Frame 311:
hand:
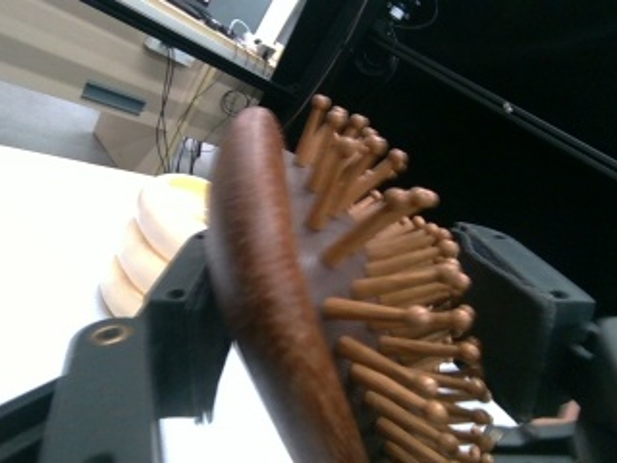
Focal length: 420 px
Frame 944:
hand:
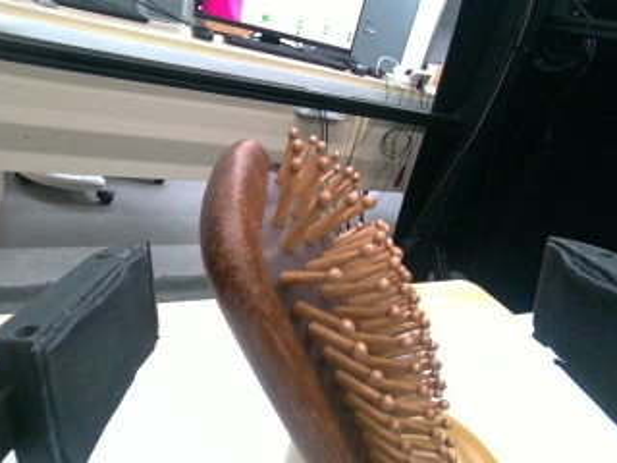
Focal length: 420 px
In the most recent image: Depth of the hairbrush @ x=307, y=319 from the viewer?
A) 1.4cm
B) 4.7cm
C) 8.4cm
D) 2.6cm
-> C
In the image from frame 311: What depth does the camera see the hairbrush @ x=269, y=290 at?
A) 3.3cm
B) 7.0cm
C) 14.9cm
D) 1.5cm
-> B
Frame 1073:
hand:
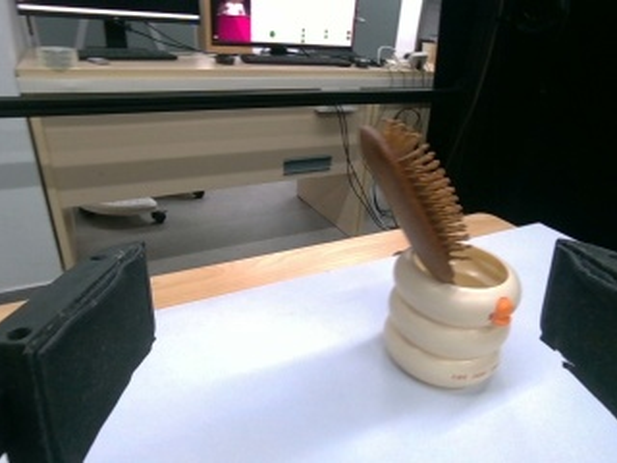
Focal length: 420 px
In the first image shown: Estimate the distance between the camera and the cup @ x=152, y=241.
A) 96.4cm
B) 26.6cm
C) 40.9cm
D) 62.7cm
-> B
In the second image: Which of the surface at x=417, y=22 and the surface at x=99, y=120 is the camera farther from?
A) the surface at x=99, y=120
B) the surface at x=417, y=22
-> B
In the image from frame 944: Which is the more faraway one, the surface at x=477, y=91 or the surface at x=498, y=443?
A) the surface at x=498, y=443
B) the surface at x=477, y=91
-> B
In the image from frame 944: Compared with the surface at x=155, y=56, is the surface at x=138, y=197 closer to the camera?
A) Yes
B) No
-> B
